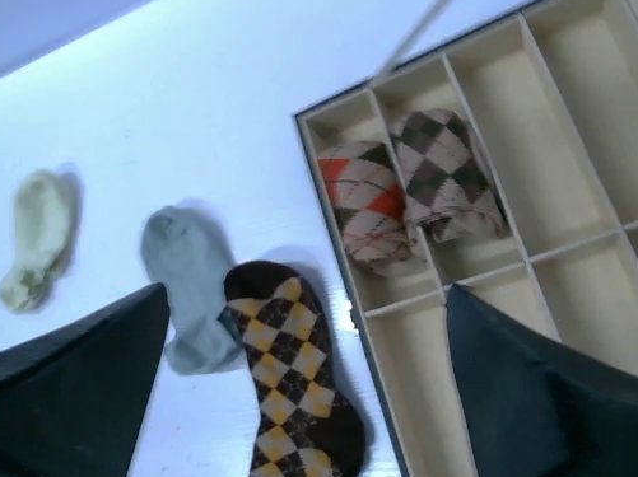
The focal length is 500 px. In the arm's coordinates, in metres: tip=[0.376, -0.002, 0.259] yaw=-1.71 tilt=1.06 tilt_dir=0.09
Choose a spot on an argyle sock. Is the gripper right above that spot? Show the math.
Argyle sock: pixel (450, 193)
Where the gripper would land: (437, 302)
Error right in the picture ~ 0.014 m
Error up in the picture ~ 0.070 m
Picture right, in the arm's axes = (cos(yaw), sin(yaw)) = (cos(-1.71), sin(-1.71)) = (-0.139, -0.990)
Picture up, in the arm's axes = (-sin(yaw), cos(yaw)) = (0.990, -0.139)
Move = error right * picture right + error up * picture up = 0.014 * (-0.139, -0.990) + 0.070 * (0.990, -0.139) = (0.067, -0.024) m
New position = tip + move = (0.376, -0.002) + (0.067, -0.024) = (0.443, -0.026) m
Length of the move = sqrt(0.067**2 + (-0.024)**2) = 0.071 m
Lined up (within 0.02 m)? 0.071 >= 0.02, so no
